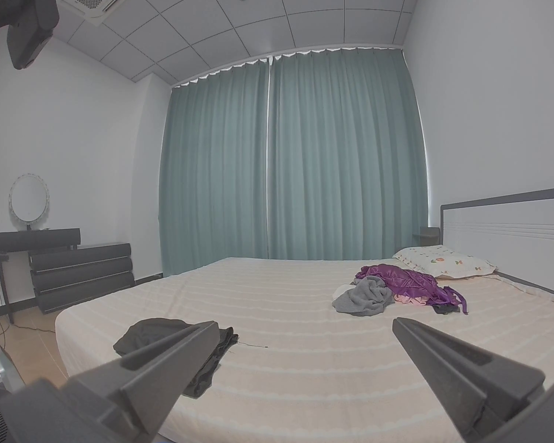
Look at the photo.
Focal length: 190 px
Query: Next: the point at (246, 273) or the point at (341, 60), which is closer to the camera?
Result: The point at (246, 273).
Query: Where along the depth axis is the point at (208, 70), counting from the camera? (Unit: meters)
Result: 2.3 m.
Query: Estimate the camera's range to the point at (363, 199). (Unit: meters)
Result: 1.8 m.
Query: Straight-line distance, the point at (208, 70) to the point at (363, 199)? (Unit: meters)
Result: 2.8 m.
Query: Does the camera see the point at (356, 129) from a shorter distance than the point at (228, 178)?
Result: Yes.
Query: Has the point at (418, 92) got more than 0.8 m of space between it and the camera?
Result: Yes.
